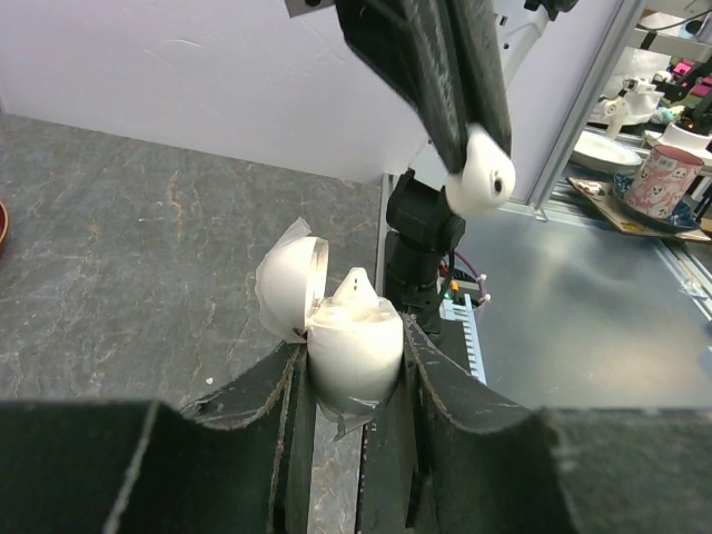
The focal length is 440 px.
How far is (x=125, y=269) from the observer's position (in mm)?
506

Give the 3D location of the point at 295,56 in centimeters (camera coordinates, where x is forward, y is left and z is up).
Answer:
(70.4, 10.9, 34.6)

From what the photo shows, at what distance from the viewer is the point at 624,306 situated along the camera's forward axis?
631mm

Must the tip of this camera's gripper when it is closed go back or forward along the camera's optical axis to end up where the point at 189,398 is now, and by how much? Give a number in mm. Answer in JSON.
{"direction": "forward", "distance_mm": 245}

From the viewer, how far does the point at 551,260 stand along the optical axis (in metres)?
0.69

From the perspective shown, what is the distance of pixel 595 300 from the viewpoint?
0.63 metres

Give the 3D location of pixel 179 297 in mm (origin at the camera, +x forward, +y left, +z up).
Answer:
(488, 205, -32)

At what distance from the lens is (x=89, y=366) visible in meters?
0.40

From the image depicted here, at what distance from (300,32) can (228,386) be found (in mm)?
718

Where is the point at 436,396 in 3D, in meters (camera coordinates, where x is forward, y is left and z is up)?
(0.082, -0.014, -0.024)

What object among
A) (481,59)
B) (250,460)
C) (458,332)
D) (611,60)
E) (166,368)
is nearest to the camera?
(250,460)

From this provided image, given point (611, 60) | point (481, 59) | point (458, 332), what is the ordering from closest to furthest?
point (481, 59) < point (458, 332) < point (611, 60)

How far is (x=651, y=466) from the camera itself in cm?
3.1

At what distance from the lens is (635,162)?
98.4 centimetres

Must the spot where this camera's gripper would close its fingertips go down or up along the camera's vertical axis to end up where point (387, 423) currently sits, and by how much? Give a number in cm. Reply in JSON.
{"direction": "down", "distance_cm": 12.7}

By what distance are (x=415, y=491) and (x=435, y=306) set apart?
0.46 m

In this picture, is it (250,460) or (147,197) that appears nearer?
(250,460)

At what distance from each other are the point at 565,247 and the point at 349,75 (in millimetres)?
461

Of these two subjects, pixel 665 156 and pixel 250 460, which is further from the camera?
pixel 665 156

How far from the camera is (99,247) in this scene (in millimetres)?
527

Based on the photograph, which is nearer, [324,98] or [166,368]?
[166,368]

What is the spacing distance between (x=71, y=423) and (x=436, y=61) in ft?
0.33

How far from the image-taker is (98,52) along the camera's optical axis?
2.362 ft

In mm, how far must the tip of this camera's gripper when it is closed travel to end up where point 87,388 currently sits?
348

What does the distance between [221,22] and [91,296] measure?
477 mm

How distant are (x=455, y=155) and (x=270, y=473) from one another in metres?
0.08

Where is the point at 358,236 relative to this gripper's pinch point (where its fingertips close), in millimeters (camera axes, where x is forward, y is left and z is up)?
(498, 4, 67)
